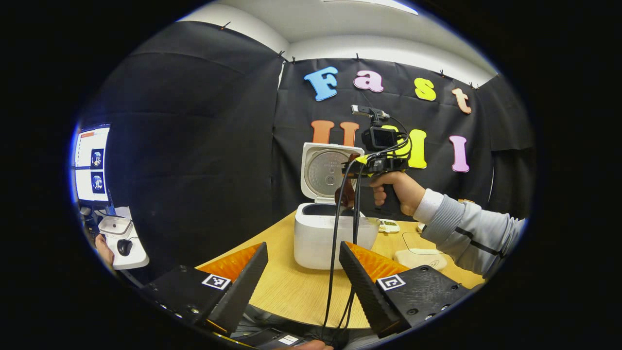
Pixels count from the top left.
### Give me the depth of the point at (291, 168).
100.3 centimeters

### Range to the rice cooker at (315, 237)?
31.6 centimeters

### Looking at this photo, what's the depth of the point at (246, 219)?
85.9 centimeters

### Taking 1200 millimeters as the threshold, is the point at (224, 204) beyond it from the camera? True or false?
false

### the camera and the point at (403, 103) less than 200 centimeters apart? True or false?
true

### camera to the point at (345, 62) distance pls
88.5 centimeters

